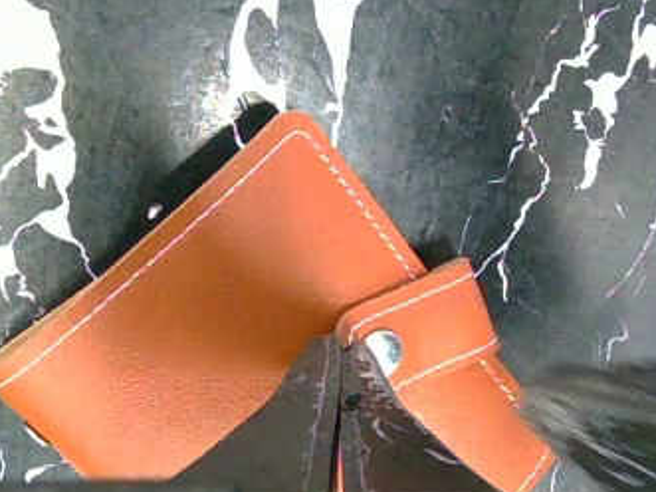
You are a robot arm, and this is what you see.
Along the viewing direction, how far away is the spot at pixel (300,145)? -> 5.6 inches
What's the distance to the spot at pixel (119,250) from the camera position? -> 5.9 inches
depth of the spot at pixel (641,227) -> 7.3 inches
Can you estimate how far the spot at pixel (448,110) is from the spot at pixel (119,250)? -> 2.9 inches
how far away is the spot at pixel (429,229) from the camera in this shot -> 6.7 inches
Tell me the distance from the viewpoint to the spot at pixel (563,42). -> 6.6 inches
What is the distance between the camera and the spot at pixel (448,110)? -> 6.4 inches
